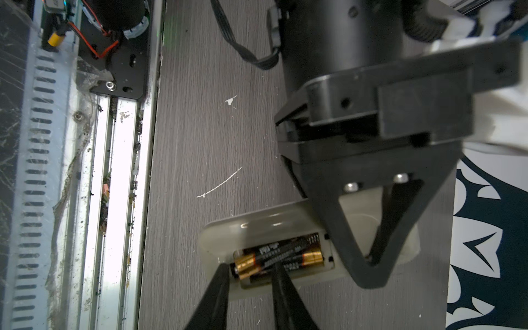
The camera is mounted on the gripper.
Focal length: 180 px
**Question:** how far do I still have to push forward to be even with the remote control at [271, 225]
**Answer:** 2 centimetres

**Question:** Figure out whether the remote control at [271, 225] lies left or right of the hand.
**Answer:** right

